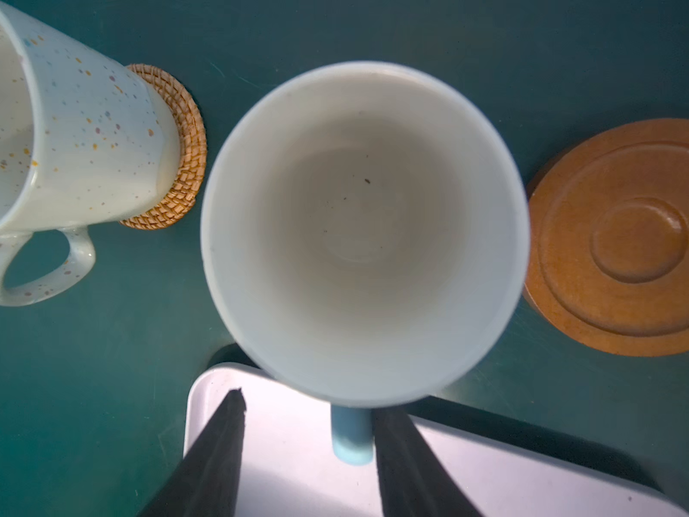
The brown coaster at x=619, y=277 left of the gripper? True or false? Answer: False
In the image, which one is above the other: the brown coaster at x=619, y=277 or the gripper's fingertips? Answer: The brown coaster at x=619, y=277
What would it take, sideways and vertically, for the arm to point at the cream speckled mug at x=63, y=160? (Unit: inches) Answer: Left by 3.6 in / up by 2.4 in
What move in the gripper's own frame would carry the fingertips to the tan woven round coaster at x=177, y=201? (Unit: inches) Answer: Left by 3.3 in / up by 0.7 in / forward by 5.1 in
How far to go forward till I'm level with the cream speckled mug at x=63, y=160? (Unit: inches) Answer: 2.1 in
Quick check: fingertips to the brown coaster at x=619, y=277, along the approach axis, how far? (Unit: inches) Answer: 2.4 in
